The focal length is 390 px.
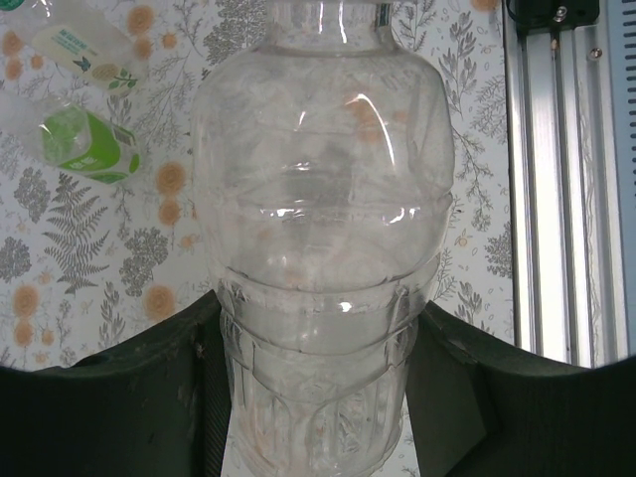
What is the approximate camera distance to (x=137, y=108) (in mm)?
482

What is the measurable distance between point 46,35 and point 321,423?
441mm

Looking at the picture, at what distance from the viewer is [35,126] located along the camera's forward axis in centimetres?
34.6

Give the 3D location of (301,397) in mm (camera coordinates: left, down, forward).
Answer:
(3, 43, 106)

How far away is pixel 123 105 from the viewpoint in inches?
19.19

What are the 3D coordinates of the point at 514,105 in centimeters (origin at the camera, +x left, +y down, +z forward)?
(-19.9, -13.3, 38.3)

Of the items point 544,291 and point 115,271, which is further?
point 115,271

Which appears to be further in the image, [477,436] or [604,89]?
[604,89]

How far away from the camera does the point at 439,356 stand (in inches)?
3.56

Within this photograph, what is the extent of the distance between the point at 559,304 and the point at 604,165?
137mm

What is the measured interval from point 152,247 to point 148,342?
408 mm

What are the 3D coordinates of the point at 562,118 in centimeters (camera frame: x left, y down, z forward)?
(-24.0, -11.6, 37.2)

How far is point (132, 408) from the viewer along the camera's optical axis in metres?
0.06

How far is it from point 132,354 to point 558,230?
39.4cm

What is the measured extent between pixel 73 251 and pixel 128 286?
9.4 centimetres

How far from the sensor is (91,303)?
0.47m

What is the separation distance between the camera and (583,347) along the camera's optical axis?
1.153 feet

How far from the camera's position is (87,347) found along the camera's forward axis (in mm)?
467

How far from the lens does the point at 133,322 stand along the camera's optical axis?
1.498 ft

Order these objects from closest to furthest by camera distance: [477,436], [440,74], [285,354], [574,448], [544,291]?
[574,448] → [477,436] → [285,354] → [544,291] → [440,74]

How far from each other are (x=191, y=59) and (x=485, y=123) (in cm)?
34.7

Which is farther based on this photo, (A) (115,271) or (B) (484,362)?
(A) (115,271)

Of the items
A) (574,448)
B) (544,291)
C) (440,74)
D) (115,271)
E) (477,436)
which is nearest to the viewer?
(574,448)
